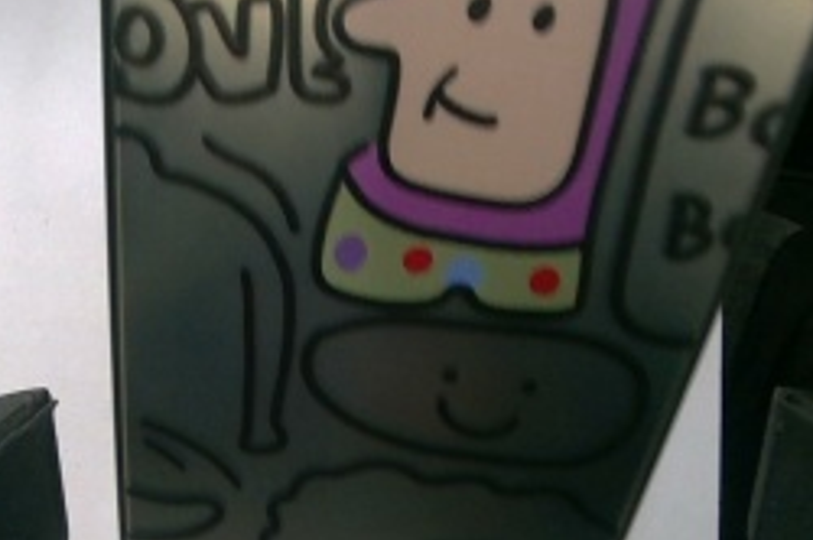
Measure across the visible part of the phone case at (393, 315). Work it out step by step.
Real size: about 7.8 cm
Edges: (115, 315), (710, 315)
Apparent size = 710 - 115 = 595 px
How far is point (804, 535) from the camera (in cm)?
8.2
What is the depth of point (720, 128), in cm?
7.8
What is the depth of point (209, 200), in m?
0.090
